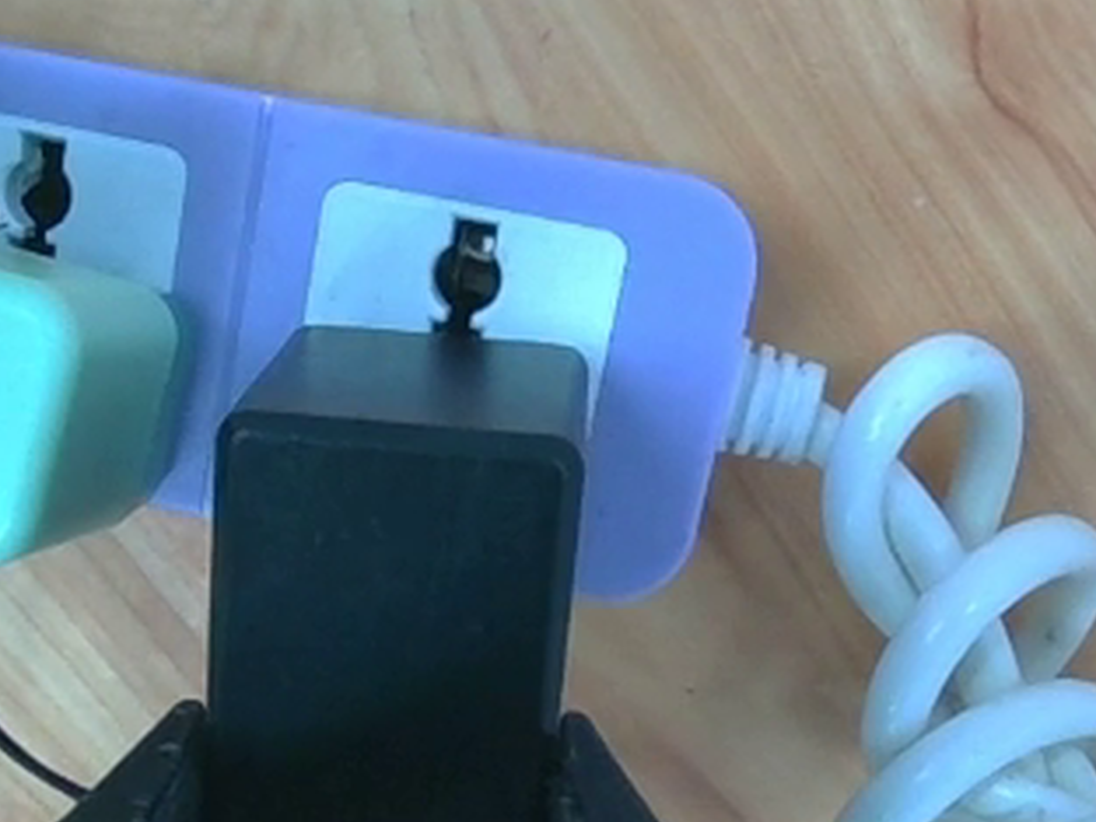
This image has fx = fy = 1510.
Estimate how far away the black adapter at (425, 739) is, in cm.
12.5
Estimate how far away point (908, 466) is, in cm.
20.2
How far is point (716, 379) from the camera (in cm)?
16.8
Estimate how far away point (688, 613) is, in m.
0.213
